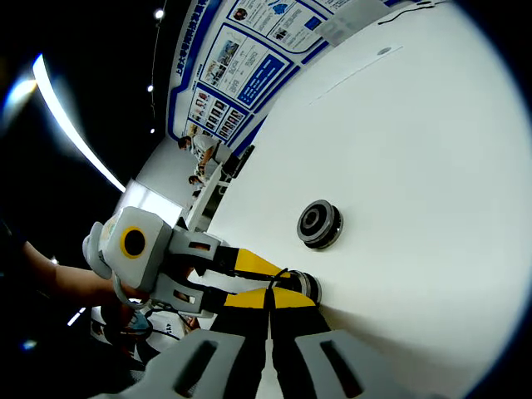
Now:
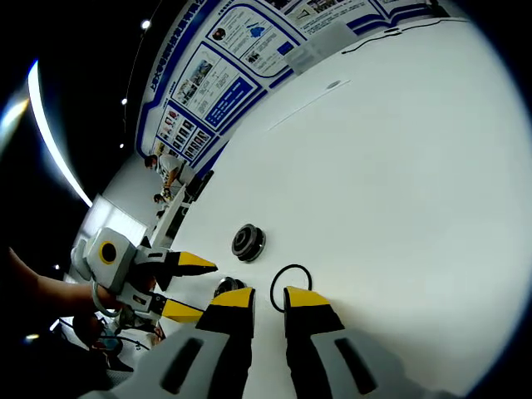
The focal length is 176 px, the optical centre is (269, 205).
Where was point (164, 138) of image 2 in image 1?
[196, 120]
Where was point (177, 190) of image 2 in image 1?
[213, 169]
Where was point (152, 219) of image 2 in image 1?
[188, 200]
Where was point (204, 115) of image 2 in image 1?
[236, 95]
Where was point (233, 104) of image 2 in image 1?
[266, 81]
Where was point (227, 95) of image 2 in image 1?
[258, 73]
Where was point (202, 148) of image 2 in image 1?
[237, 127]
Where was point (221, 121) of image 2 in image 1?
[255, 99]
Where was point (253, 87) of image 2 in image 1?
[284, 64]
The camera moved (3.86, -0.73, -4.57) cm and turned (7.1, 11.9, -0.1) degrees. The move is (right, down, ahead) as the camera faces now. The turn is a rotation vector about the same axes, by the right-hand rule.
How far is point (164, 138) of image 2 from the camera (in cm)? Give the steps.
Match in image 1: (196, 120)
Lens distortion: too large to triangulate
Depth ≈ 306.0 cm
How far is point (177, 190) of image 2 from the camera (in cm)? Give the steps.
Match in image 1: (213, 169)
Lens distortion: too large to triangulate
Depth ≈ 224.8 cm
